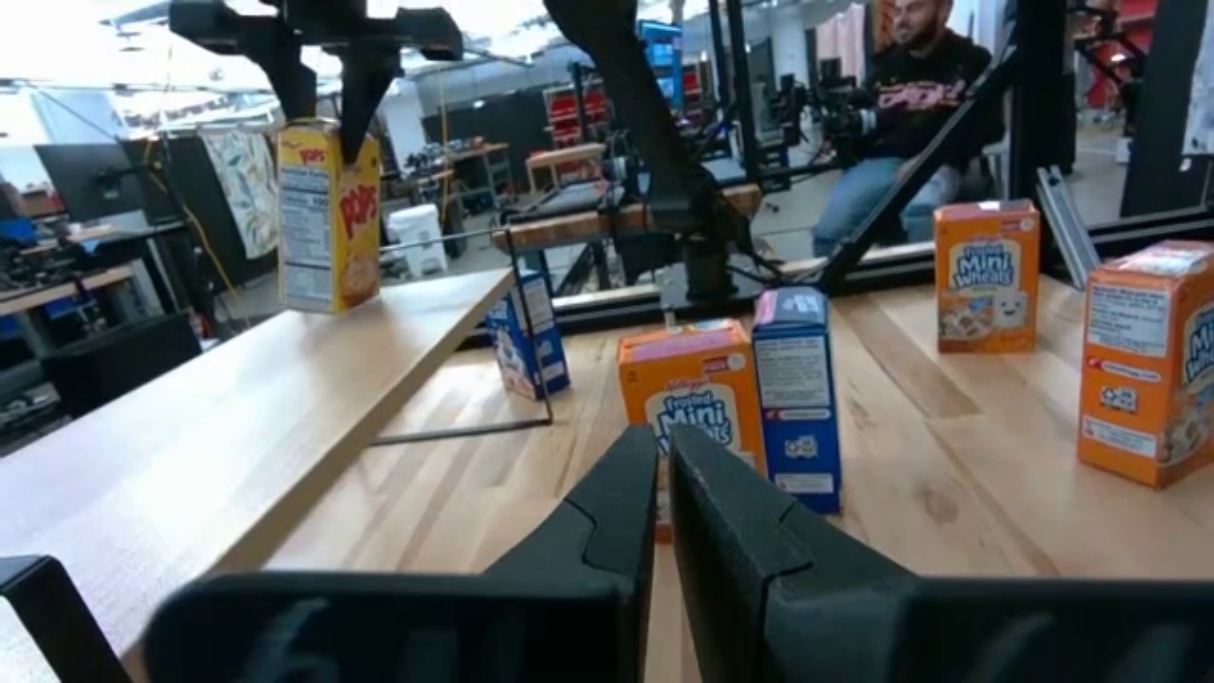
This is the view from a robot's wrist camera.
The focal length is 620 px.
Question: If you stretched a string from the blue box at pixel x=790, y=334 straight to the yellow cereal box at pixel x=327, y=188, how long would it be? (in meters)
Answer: 0.314 m

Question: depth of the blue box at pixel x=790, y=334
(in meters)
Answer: 0.336 m

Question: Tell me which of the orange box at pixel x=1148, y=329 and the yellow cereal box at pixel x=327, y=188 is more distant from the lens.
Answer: The yellow cereal box

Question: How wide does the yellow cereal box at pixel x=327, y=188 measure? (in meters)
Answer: 0.068 m

